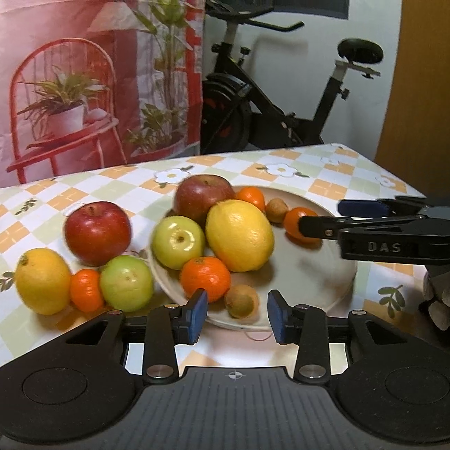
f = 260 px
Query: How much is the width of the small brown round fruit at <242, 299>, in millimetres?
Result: 25 mm.
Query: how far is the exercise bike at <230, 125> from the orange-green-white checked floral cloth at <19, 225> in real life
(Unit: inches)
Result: 47.0 in.
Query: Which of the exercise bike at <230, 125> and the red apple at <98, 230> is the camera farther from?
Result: The exercise bike.
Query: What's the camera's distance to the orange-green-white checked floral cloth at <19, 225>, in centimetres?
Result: 27.7 cm.
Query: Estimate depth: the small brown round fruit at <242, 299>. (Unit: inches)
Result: 7.3 in.
